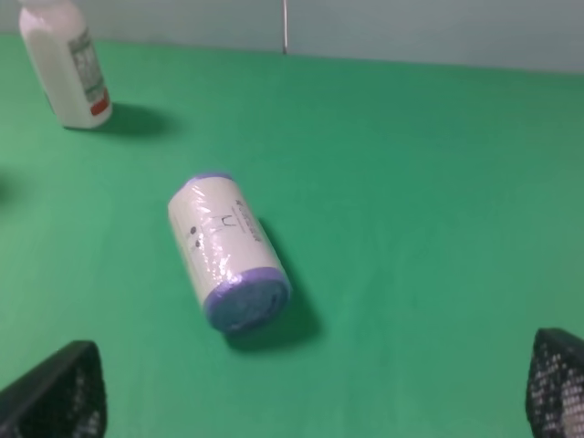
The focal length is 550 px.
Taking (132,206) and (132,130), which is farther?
(132,130)

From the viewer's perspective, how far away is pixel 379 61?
644 mm

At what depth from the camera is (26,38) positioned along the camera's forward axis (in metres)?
0.477

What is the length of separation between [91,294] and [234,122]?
0.230m

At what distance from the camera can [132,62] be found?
626 millimetres

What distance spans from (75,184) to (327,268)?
0.238 metres

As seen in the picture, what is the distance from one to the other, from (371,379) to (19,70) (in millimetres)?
497

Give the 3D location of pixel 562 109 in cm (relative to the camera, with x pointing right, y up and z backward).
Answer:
(28.4, 11.7, -59.3)

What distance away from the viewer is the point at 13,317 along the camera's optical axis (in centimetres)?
40.6

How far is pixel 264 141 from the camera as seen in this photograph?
54.6 centimetres

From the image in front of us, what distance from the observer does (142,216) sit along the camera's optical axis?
0.476 metres

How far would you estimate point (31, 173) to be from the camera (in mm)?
505

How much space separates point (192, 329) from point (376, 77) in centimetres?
36.5

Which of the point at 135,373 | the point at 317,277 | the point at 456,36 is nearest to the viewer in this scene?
the point at 135,373

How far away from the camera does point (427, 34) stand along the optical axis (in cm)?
61.9

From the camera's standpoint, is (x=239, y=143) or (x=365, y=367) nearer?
(x=365, y=367)

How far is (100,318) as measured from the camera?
16.06 inches

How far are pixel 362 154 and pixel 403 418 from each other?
0.259 m

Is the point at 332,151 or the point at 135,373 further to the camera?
the point at 332,151

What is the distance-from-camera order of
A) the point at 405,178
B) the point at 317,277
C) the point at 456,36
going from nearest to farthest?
1. the point at 317,277
2. the point at 405,178
3. the point at 456,36

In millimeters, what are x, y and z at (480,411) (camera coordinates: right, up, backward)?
(123, -126, -371)

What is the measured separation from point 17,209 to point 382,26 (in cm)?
41.4

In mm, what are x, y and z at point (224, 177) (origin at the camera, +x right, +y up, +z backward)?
(-55, 35, -440)
